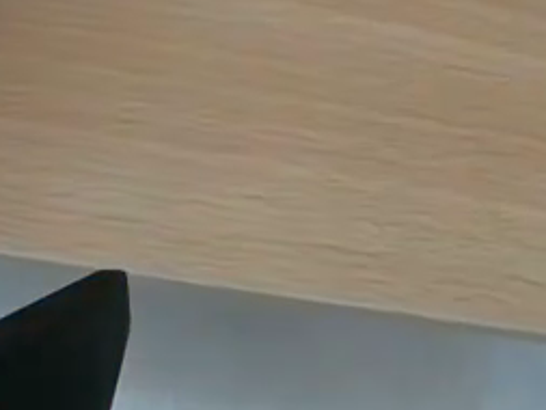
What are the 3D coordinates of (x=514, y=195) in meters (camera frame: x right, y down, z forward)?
(0.056, -0.002, 0.160)

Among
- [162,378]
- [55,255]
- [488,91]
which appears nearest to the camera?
[55,255]

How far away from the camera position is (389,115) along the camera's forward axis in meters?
0.164

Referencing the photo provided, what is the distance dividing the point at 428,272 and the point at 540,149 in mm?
43

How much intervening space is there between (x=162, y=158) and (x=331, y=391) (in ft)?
0.538

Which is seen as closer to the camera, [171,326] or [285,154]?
[285,154]

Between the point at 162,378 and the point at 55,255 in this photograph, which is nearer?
the point at 55,255

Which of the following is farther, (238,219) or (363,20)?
(363,20)

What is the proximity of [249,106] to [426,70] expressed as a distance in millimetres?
45

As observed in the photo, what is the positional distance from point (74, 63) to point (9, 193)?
0.034m

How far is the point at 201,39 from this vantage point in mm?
166

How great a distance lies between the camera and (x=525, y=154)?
0.538 feet

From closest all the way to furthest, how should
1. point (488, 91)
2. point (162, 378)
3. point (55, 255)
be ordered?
point (55, 255) < point (488, 91) < point (162, 378)

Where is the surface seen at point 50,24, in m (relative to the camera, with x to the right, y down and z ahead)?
(-0.052, -0.042, 0.163)

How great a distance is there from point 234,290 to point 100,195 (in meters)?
0.035

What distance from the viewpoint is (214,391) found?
28.1 cm

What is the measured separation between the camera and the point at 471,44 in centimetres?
17.4

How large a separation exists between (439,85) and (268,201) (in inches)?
2.06

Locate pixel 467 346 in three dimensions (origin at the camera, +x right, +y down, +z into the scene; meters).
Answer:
(0.083, 0.060, 0.298)

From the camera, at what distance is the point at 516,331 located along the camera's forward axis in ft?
0.492

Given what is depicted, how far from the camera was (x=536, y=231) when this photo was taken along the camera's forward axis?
6.19 inches

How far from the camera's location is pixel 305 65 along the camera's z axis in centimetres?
16.7

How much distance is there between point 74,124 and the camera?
15.5cm
